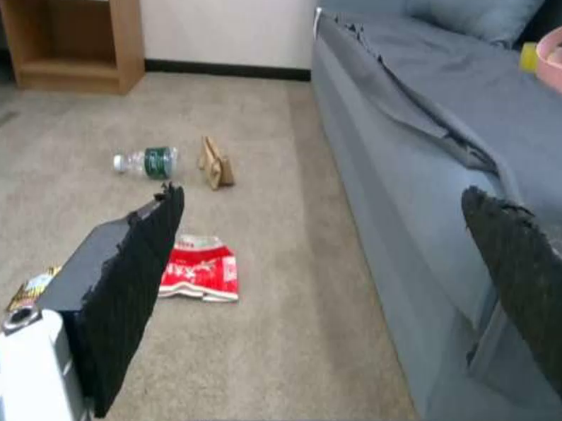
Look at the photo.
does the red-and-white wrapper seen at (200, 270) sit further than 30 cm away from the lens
yep

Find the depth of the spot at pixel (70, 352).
6.5 cm

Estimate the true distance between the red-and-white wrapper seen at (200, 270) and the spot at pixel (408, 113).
43.3 cm

